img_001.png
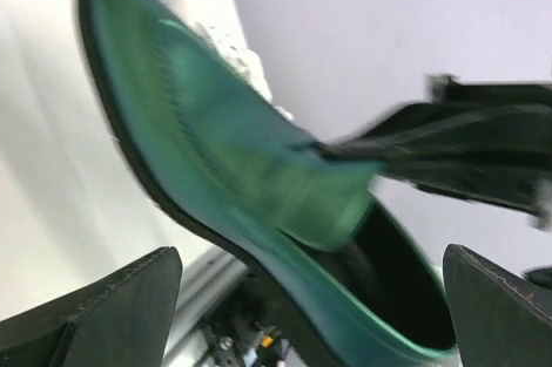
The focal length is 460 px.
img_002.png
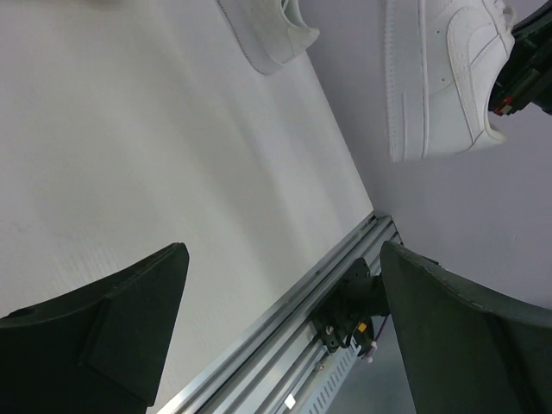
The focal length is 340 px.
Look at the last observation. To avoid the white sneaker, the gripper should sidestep left.
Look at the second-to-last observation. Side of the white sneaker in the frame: left.
